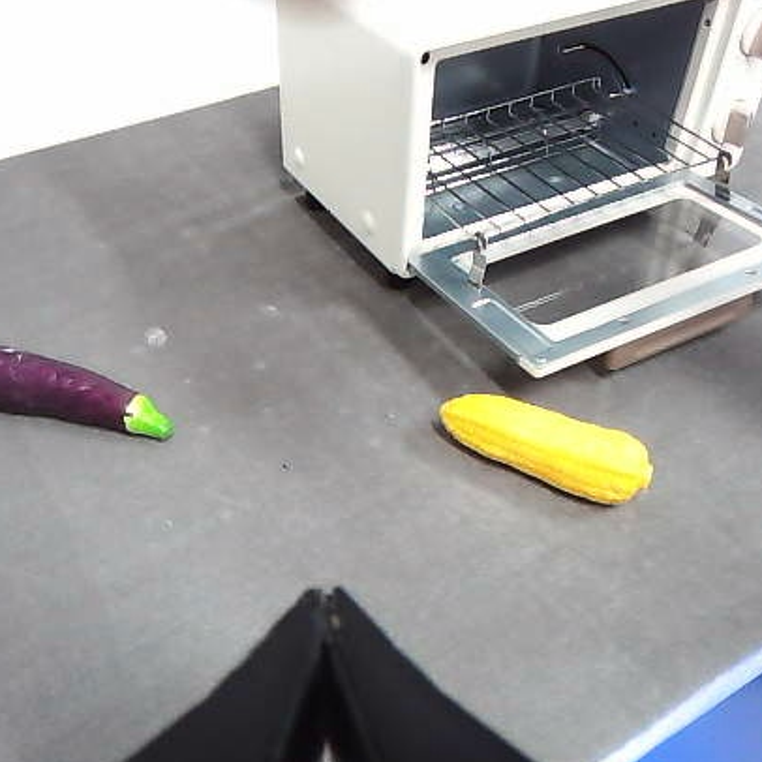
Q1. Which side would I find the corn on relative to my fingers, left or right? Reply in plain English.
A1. Right!

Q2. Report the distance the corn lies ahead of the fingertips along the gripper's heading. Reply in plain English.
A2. 36.3 cm along the approach axis.

